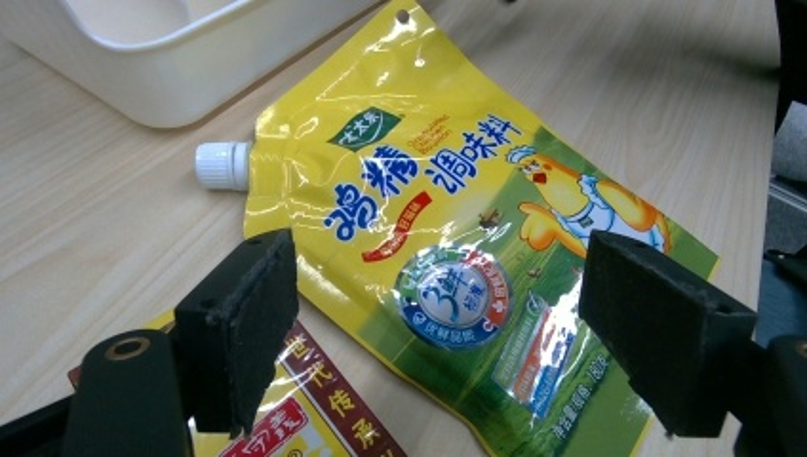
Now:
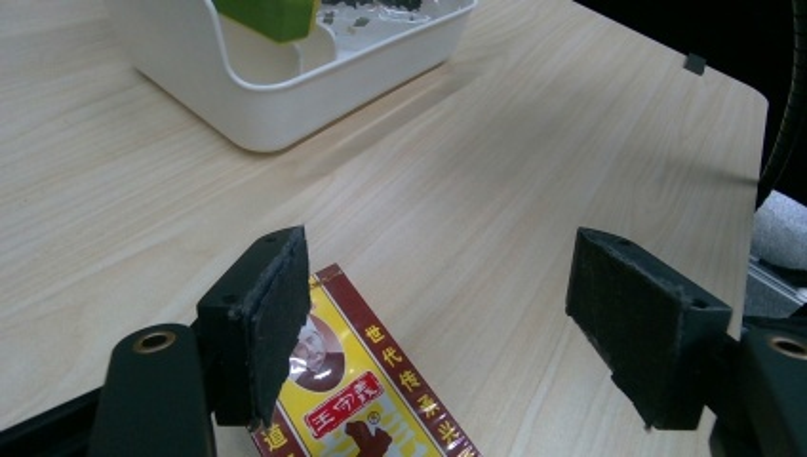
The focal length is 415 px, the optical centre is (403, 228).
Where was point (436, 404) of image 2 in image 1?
[376, 430]
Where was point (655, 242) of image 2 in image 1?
[656, 183]
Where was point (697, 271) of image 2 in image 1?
[707, 212]
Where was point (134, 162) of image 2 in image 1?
[14, 159]
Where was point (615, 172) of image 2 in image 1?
[606, 103]
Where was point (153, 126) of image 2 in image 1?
[38, 111]
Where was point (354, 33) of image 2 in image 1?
out of view
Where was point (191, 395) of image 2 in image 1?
on the gripper
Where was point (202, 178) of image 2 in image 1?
[101, 168]
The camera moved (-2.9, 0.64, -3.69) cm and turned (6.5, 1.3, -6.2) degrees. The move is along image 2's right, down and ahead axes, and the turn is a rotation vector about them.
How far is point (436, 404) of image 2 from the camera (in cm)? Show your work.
Same point in image 1: (376, 430)
Lens distortion: small
Without the rotation = (376, 430) rotated by (-6.5, -1.3, 6.2) degrees = (339, 487)
Disparity in x = 339 − 436 = -97 px
Pixels from centre = 339 − 403 = -64 px
Depth = (focal length × move right − pixels from centre × move ahead) ÷ disparity = (415 × (-2.9) − (-64) × (-3.69)) ÷ (-97) = (-1203.5 − 236.16) ÷ (-97) = -1439.66 ÷ (-97) = 14.8 cm
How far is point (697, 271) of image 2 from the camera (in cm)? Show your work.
Same point in image 1: (707, 212)
Lens distortion: small
Without the rotation = (707, 212) rotated by (-6.5, -1.3, 6.2) degrees = (692, 291)
Disparity in y = 291 − 271 = 20 px
Pixels from centre = 291 − 228 = 63 px
Depth = (focal length × move down − pixels from centre × move ahead) ÷ disparity = (415 × 0.64 − 63 × (-3.69)) ÷ 20 = (265.6 − (-232.47)) ÷ 20 = 498.07 ÷ 20 = 24.9 cm
